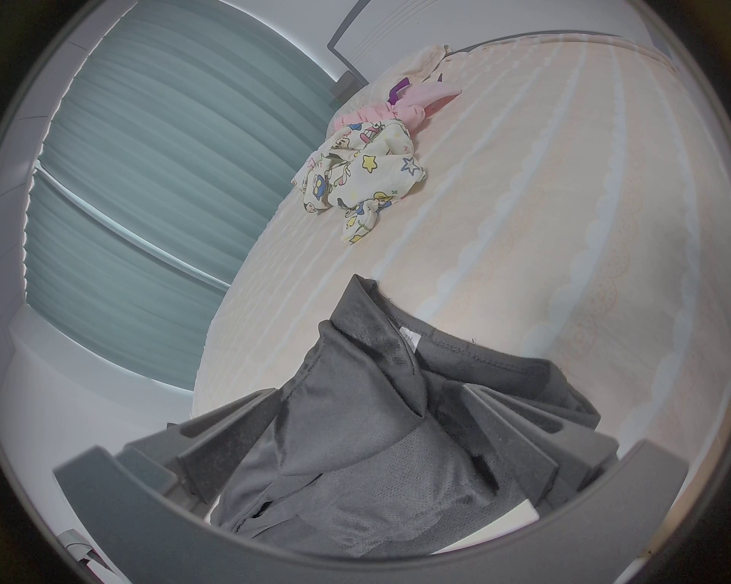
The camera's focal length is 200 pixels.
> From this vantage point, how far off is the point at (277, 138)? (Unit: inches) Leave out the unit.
44.3
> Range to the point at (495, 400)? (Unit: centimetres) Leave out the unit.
6.5
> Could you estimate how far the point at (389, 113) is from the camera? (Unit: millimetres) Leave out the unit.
285
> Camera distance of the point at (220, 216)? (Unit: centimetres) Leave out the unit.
120.8
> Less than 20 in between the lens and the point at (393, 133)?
yes
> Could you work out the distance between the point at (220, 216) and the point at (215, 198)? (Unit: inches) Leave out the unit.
5.4
